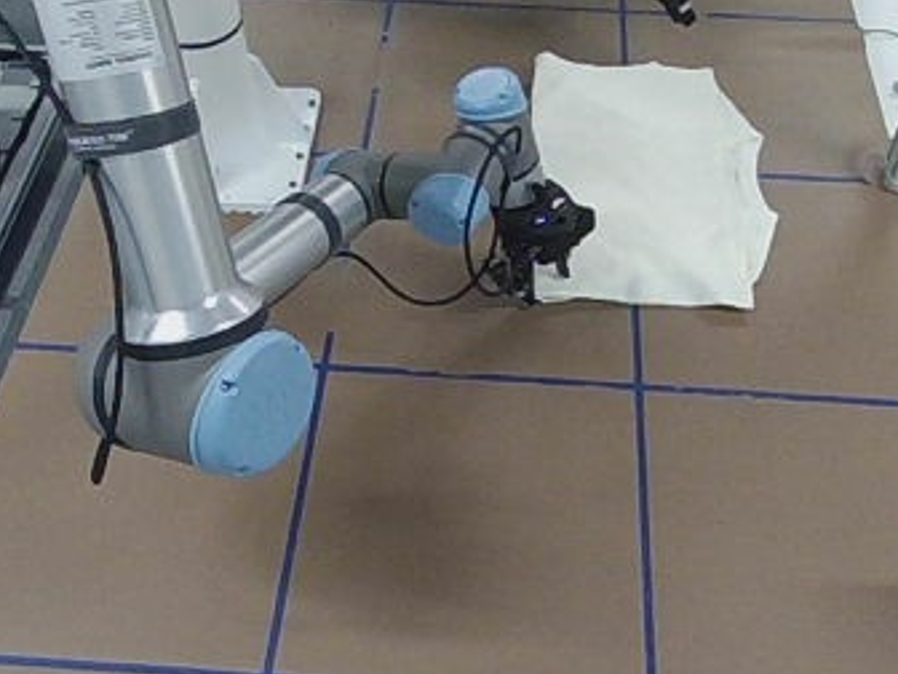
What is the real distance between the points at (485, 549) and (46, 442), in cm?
54.4
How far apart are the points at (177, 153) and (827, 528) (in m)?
0.825
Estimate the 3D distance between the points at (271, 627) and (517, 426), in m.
0.377
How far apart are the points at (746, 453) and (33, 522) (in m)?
0.839
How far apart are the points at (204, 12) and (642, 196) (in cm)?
64.6
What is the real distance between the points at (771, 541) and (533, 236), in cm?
44.1
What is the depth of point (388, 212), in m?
1.081
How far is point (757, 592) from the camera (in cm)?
108.5
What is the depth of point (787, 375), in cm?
125.5
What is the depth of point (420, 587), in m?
1.086
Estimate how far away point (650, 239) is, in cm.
137.2
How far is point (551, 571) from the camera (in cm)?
109.7
